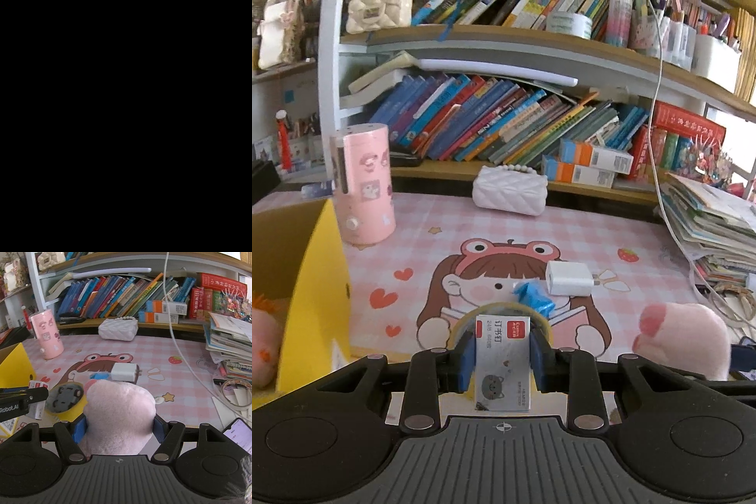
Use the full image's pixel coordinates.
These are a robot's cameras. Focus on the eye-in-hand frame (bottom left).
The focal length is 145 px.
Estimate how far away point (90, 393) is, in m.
0.127
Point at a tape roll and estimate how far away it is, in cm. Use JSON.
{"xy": [225, 400], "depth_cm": 24.1}
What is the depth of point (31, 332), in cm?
74.4
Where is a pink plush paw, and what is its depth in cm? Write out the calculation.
Pixel: (120, 416)
Edge pixels: (86, 417), (153, 423)
Apparent size = sqrt((153 - 86)**2 + (423 - 417)**2) = 67 px
Physical size ~ 5.7 cm
Distance from the camera = focal length * physical size / apparent size = 145 * 5.7 / 67 = 12.3 cm
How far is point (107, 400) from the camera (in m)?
0.119
